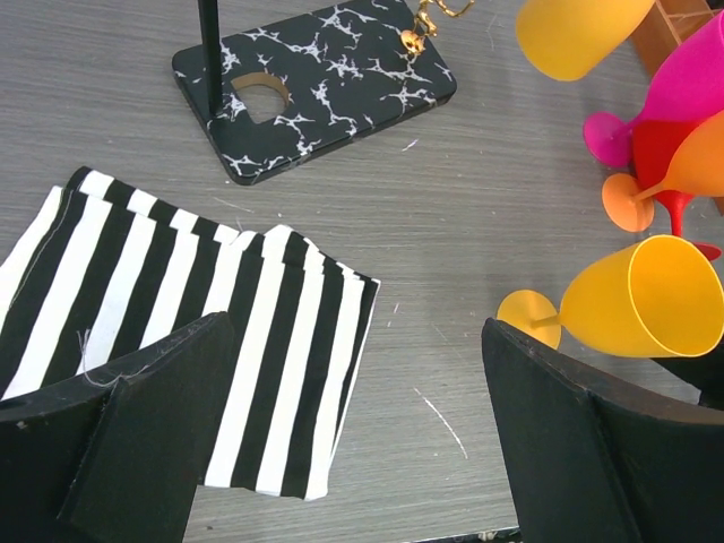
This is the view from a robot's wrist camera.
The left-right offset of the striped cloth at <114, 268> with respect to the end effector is 20 centimeters to the left.
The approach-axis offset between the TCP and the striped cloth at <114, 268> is 14 centimeters.
